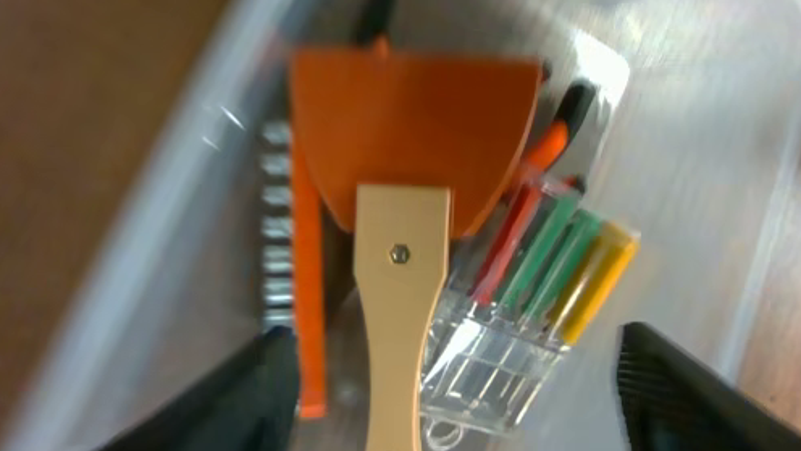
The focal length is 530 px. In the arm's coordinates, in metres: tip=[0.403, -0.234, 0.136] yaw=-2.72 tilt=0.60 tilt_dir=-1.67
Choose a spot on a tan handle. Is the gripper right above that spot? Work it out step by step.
Tan handle: pixel (401, 252)
Where the gripper would land: (368, 274)
Offset right in the picture ≈ 0.011 m
Offset up in the picture ≈ 0.008 m
Picture right, in the arm's axes = (cos(yaw), sin(yaw)) = (cos(-2.72), sin(-2.72)) = (-0.912, -0.409)
Picture up, in the arm's axes = (-sin(yaw), cos(yaw)) = (0.409, -0.912)
Move = offset right * picture right + offset up * picture up = 0.011 * (-0.912, -0.409) + 0.008 * (0.409, -0.912) = (-0.007, -0.012) m
Goal = tip + move = (0.403, -0.234) + (-0.007, -0.012) = (0.396, -0.246) m
Distance to move = sqrt((-0.007)^2 + (-0.012)^2) = 0.014 m
Lined up (within 0.02 m)? 0.014 < 0.02, so yes
